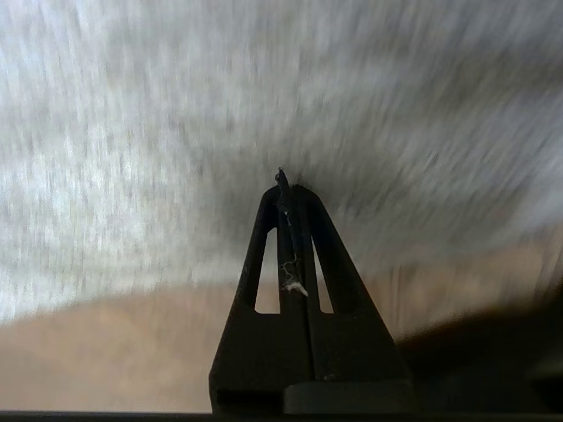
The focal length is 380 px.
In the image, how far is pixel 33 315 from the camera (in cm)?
23.1

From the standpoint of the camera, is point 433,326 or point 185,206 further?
point 433,326

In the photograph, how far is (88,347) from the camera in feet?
0.899

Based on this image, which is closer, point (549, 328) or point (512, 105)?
point (512, 105)

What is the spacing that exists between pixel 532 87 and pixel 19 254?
248 millimetres

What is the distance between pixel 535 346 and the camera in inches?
9.78

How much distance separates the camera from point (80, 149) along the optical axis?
0.152 metres

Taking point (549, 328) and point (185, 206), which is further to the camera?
point (549, 328)

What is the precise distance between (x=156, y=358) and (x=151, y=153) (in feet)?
0.663

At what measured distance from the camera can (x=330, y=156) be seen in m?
0.164

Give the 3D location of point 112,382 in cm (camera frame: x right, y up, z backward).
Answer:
(-14.4, -14.7, -31.8)

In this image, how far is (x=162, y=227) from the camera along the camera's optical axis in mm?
187

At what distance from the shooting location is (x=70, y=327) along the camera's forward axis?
25.1 centimetres

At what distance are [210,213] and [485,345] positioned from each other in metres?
0.206

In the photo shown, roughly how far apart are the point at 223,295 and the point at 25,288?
0.114 m

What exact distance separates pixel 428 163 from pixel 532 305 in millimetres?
163

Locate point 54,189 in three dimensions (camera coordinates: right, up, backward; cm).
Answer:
(-10.0, 1.0, -16.4)

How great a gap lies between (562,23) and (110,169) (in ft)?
0.593

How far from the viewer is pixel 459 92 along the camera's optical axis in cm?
15.4

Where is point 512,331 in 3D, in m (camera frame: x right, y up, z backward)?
(0.153, -0.080, -0.259)

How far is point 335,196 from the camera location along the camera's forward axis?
0.178m
